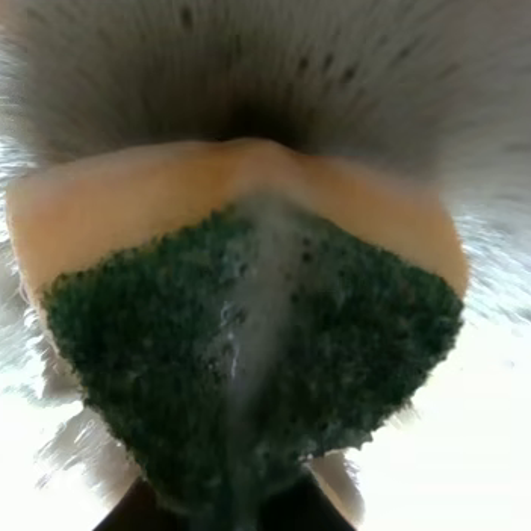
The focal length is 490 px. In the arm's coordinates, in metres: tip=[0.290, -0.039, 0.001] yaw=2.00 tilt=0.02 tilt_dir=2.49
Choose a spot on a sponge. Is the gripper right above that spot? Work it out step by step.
Sponge: pixel (251, 350)
Going straight down, the gripper lands at: (219, 405)
Offset right in the picture ≈ 0.004 m
Offset up in the picture ≈ 0.032 m
Picture right, in the arm's axes = (cos(yaw), sin(yaw)) = (cos(2.00), sin(2.00)) = (-0.416, 0.909)
Picture up, in the arm's axes = (-sin(yaw), cos(yaw)) = (-0.909, -0.416)
Move = offset right × picture right + offset up × picture up = 0.004 × (-0.416, 0.909) + 0.032 × (-0.909, -0.416) = (-0.031, -0.010) m
Goal = tip + move = (0.290, -0.039) + (-0.031, -0.010) = (0.259, -0.049) m
Distance to move = √((-0.031)² + (-0.010)²) = 0.033 m
Lined up (within 0.02 m)? 0.033 ≥ 0.02, so no
